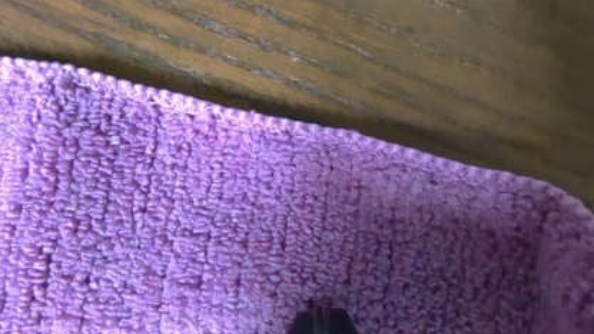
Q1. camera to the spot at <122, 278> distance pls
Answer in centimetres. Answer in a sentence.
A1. The picture puts the spot at <122, 278> at a depth of 10.1 cm.

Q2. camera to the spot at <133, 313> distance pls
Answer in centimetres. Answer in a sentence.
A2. The picture puts the spot at <133, 313> at a depth of 10.1 cm.

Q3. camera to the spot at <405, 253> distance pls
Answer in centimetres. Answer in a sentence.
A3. The picture puts the spot at <405, 253> at a depth of 9.6 cm.

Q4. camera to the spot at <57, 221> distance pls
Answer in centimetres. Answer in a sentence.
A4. The picture puts the spot at <57, 221> at a depth of 10.2 cm.

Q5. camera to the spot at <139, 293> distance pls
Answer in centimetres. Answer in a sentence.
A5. The picture puts the spot at <139, 293> at a depth of 10.1 cm.

